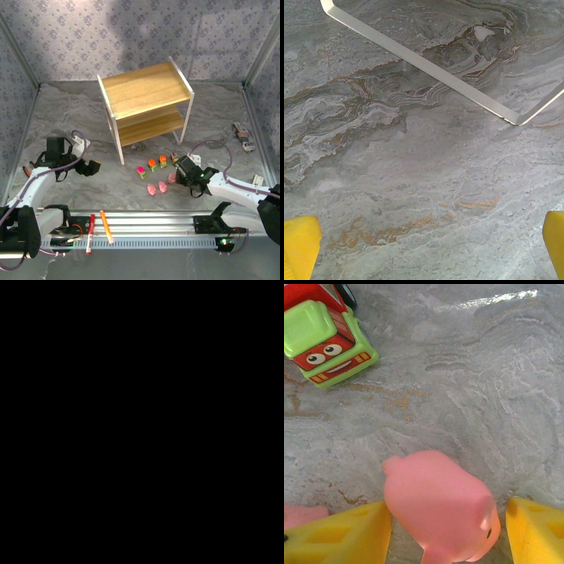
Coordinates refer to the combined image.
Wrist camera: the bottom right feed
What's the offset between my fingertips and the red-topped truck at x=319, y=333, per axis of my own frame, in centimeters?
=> 4.3 cm left; 6.7 cm up; 1.2 cm forward
